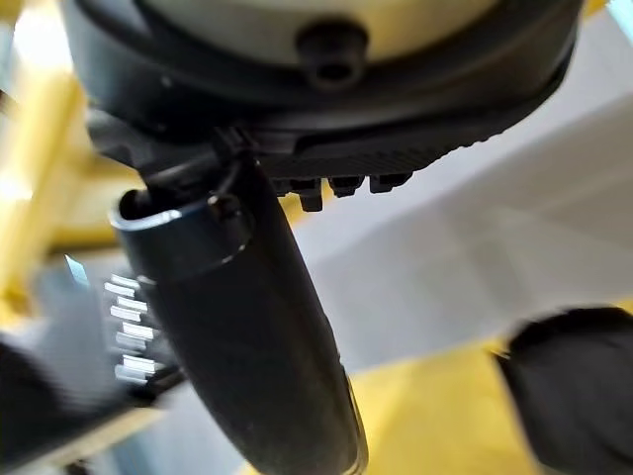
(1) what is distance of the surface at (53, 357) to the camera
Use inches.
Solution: about 7.1 in
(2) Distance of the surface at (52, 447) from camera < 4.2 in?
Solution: no
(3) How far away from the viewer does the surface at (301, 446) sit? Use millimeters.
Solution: about 81 mm
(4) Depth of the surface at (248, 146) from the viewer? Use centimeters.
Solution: about 5.6 cm
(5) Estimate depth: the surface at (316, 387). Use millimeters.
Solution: about 74 mm
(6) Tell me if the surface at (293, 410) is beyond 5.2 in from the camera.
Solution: no
